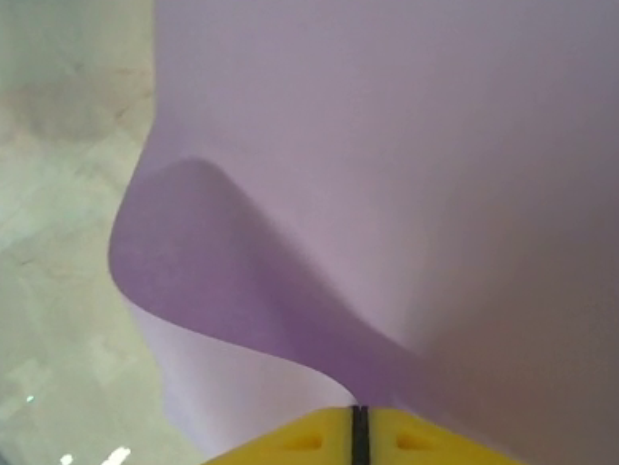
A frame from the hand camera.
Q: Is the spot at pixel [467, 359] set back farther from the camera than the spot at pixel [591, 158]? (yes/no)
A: Yes
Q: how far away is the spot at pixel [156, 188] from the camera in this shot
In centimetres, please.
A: 12.7
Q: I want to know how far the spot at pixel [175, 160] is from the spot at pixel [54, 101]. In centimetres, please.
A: 4.4
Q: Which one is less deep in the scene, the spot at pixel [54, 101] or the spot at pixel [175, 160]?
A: spot at pixel [175, 160]
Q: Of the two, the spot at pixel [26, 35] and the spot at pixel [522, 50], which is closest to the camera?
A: spot at pixel [522, 50]
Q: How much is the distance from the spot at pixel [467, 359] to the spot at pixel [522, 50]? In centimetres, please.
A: 4.6
